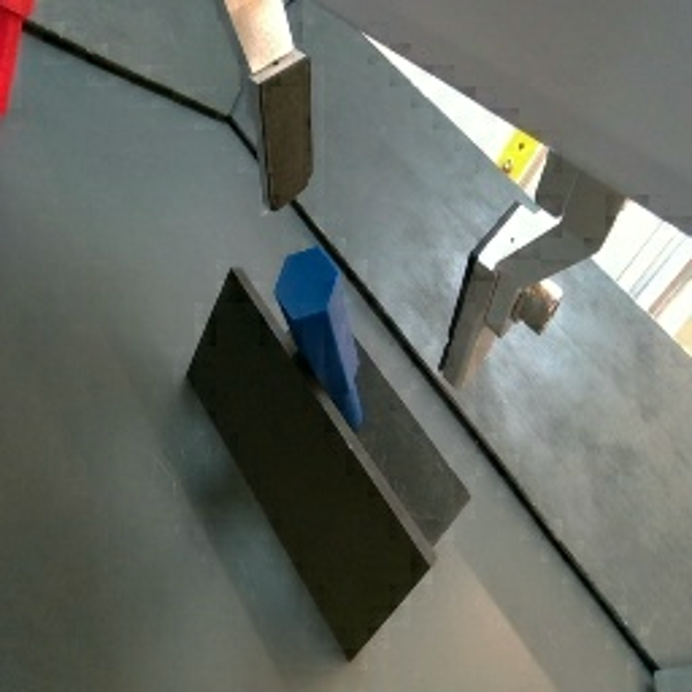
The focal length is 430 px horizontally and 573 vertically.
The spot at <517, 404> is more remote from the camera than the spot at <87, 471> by 22.7 centimetres.
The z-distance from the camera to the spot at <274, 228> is 38.5 centimetres.
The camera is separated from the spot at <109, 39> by 36.2 centimetres.
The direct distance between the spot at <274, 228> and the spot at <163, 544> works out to 27.4 centimetres.
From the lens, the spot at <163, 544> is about 14.5 centimetres away.
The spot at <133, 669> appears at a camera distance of 11.8 centimetres.
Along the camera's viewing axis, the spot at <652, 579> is 32.3 centimetres out.
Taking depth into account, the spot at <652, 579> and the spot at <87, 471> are 38.8 centimetres apart.
